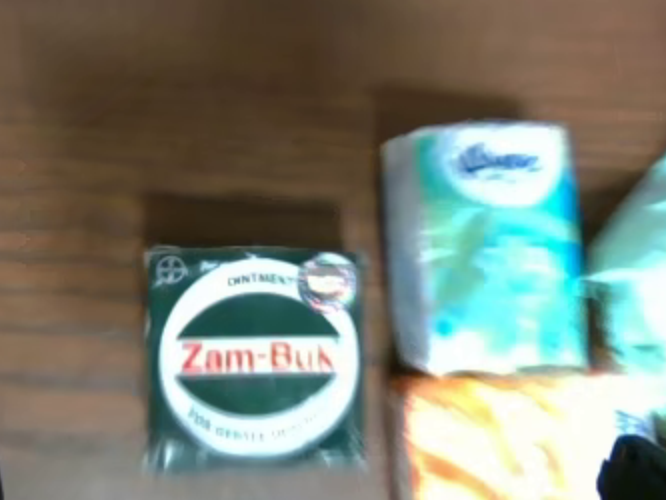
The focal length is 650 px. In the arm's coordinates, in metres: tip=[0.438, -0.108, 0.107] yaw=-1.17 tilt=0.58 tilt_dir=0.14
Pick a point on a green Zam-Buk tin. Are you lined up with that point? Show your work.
Green Zam-Buk tin: at (255, 327)
Going straight down, the gripper lands at: (239, 398)
Offset right in the picture: about 0.004 m
Offset up in the picture: about 0.020 m
Picture right, in the arm's axes = (cos(yaw), sin(yaw)) = (cos(-1.17), sin(-1.17)) = (0.390, -0.921)
Picture up, in the arm's axes = (-sin(yaw), cos(yaw)) = (0.921, 0.390)
Move = offset right * picture right + offset up * picture up = 0.004 * (0.390, -0.921) + 0.020 * (0.921, 0.390) = (0.020, 0.004) m
Goal = tip + move = (0.438, -0.108) + (0.020, 0.004) = (0.458, -0.104) m
Distance to move = sqrt(0.020^2 + 0.004^2) = 0.02040 m
Lined up (within 0.02 m)? 0.02040 >= 0.02, so no
